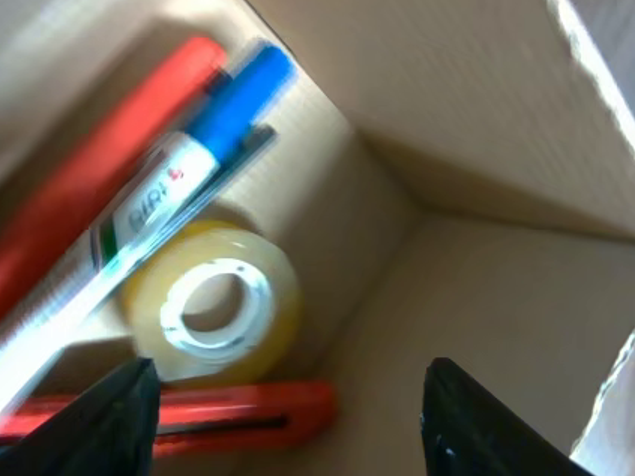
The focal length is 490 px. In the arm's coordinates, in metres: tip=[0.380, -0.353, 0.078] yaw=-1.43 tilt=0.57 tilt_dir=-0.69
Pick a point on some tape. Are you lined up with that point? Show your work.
Tape: pixel (212, 296)
Spot straight below the gripper: (191, 302)
Error right in the picture: about 0.008 m
Error up in the picture: about 0.000 m
Picture right, in the arm's axes = (cos(yaw), sin(yaw)) = (cos(-1.43), sin(-1.43)) = (0.140, -0.990)
Picture up, in the arm's axes = (-sin(yaw), cos(yaw)) = (0.990, 0.140)
Move = error right * picture right + error up * picture up = 0.008 * (0.140, -0.990) + 0.000 * (0.990, 0.140) = (0.001, -0.008) m
Goal = tip + move = (0.380, -0.353) + (0.001, -0.008) = (0.381, -0.361) m
Distance to move = sqrt(0.001^2 + (-0.008)^2) = 0.008 m
Lined up (within 0.02 m)? 0.008 < 0.02, so yes
